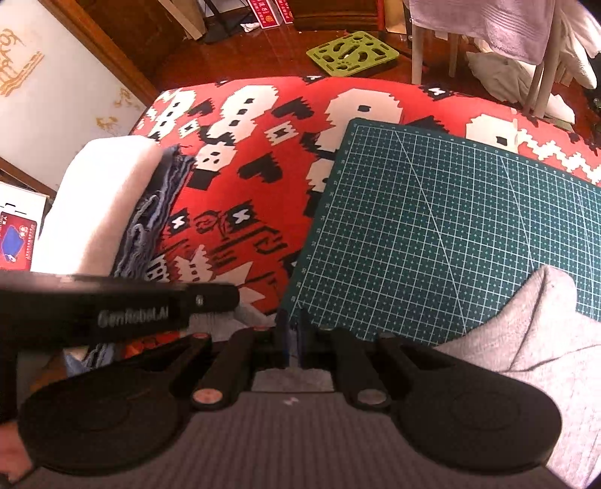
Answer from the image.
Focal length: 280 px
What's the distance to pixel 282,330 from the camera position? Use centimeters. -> 10.1 cm
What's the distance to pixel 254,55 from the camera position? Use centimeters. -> 121.3 cm
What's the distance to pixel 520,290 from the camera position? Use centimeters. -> 13.0 cm
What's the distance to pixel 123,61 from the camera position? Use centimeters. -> 97.0 cm
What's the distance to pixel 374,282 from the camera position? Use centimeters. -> 17.3 cm
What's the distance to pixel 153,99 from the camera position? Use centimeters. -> 122.4 cm
